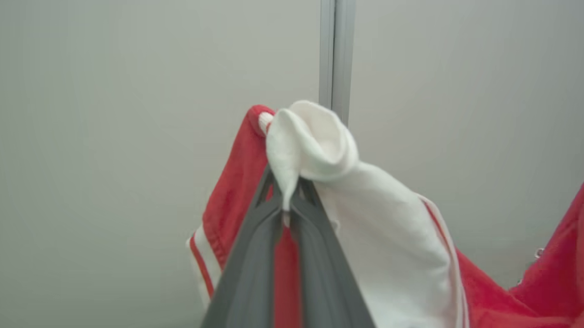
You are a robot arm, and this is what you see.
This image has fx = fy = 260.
> Which one is deeper in the image, point 491,117 or point 65,30?
Point 491,117.
> Guess how far point 230,55 is from the lens. Use cm. A rough figure will do.
45 cm.
> Which is the closer of the two, point 481,175 or point 15,303?
Point 15,303.
